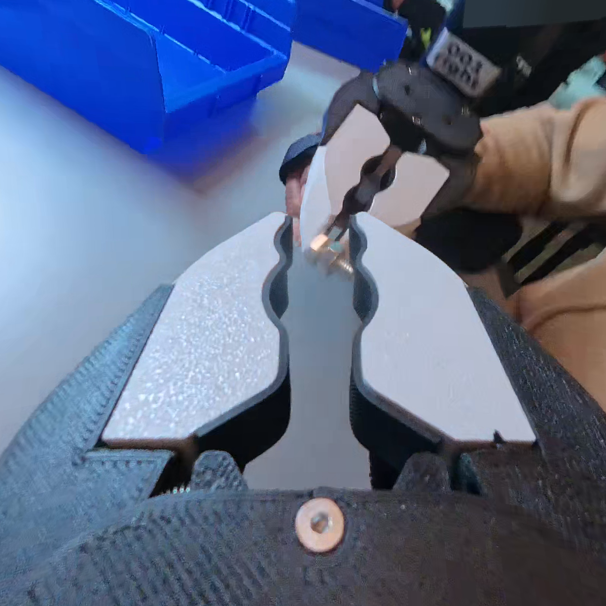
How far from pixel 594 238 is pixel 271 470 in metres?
0.468

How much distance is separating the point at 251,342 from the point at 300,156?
193mm

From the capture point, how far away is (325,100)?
49.6cm

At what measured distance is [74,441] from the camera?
6.8 cm

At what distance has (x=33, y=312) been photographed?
0.225 m

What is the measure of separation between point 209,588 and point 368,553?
0.018 metres

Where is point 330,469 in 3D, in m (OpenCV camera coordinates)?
(0.016, 0.087, 0.236)

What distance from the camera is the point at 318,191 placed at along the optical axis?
0.186 meters

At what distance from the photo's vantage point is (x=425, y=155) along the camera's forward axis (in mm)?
218

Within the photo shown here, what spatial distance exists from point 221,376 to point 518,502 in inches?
1.94

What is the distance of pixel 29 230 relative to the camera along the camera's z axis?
9.81 inches

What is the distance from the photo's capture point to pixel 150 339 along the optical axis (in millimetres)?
84

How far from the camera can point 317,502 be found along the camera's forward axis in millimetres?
57

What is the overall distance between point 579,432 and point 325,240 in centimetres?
12.0

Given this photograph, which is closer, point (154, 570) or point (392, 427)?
point (154, 570)

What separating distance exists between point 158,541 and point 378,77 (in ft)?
0.766

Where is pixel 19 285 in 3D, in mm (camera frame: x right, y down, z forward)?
(-152, -12, 230)

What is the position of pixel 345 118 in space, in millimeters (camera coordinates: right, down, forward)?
(23, -99, 203)

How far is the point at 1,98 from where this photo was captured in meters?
0.298
